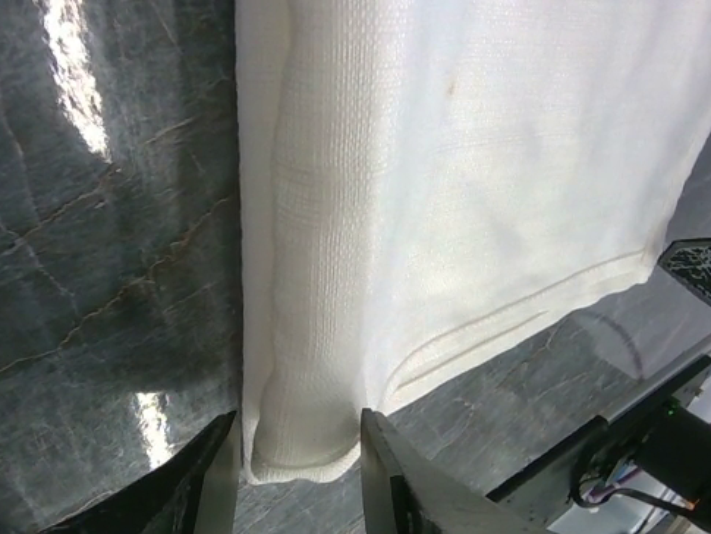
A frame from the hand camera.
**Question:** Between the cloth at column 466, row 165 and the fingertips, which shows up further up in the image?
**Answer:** The cloth at column 466, row 165 is further up in the image.

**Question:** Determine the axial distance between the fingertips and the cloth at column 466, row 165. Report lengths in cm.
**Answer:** 6.3 cm more.

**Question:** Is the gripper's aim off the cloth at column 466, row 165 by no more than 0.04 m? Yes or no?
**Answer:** no

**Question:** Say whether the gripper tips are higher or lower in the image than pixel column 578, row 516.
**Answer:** The gripper tips are higher in the image.

